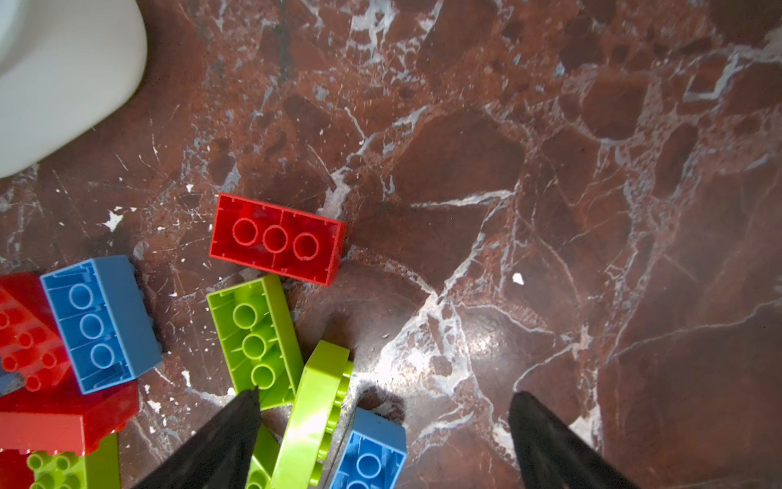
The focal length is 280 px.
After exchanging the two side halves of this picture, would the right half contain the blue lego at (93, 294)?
Yes

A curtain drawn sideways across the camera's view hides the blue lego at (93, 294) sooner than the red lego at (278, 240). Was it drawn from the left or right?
Left

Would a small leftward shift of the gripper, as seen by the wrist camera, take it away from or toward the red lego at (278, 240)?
Toward

